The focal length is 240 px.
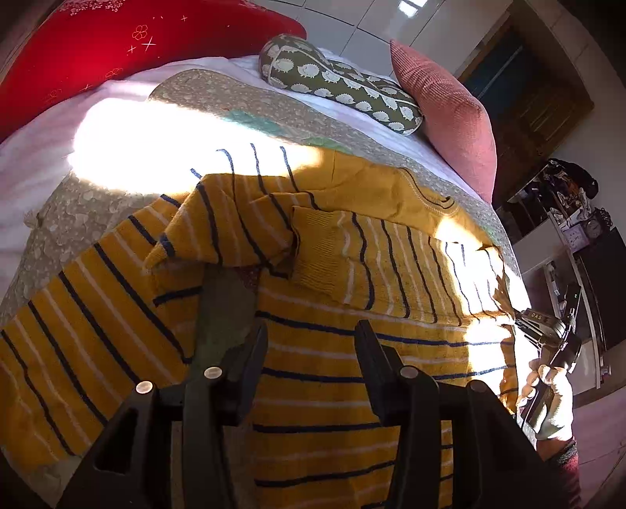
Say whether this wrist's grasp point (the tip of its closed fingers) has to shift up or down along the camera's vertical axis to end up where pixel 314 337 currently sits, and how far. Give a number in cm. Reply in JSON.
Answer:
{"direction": "down", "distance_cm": 2.3}

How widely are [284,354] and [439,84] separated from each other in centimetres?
60.9

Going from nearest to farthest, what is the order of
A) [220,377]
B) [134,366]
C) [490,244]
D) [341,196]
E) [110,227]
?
1. [220,377]
2. [134,366]
3. [110,227]
4. [341,196]
5. [490,244]

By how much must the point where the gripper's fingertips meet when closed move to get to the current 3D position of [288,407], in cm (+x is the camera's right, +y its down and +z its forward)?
(-1.5, 6.4, 1.5)

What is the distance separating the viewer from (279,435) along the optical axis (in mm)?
130

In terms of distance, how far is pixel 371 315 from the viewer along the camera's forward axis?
211 millimetres

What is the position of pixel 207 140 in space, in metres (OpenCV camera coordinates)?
(-0.125, -0.148, 0.243)

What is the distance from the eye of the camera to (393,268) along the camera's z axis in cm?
24.7

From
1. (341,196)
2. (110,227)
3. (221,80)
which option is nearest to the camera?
(110,227)

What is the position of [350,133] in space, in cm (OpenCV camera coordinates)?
(6.9, -23.1, 38.0)

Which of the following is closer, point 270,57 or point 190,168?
point 190,168

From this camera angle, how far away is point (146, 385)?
62mm

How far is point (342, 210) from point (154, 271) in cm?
19.8

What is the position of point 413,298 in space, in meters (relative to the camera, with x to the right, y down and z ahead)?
(0.107, 0.037, 0.237)

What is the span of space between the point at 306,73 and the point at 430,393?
511 mm

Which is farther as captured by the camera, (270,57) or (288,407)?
(270,57)

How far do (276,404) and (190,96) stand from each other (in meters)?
0.40

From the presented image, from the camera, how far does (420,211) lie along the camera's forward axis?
1.002 ft

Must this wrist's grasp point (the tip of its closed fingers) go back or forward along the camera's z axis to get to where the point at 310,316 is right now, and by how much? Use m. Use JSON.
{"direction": "forward", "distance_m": 0.059}

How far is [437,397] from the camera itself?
2.38 inches

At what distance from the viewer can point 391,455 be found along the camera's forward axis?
147 mm

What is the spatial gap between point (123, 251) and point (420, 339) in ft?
0.92

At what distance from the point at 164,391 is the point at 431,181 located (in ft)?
1.72

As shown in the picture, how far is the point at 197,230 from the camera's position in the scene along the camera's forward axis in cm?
14.5

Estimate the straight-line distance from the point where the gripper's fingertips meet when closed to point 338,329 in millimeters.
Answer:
69

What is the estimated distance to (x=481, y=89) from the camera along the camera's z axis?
1.74m
